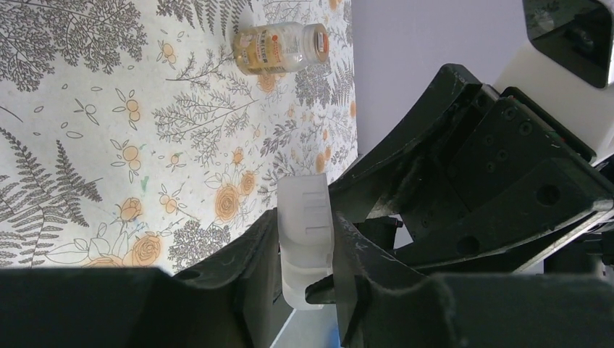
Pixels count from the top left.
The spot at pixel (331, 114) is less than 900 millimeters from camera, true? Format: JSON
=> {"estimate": true}
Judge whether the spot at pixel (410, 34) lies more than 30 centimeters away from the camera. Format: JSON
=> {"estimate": true}
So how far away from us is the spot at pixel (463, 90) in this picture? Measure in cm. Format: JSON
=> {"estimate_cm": 14.2}
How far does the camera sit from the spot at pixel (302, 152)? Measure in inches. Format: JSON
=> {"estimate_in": 20.0}
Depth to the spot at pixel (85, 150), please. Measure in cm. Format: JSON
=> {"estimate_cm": 21.0}
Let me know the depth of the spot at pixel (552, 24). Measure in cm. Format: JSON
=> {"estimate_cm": 12.0}
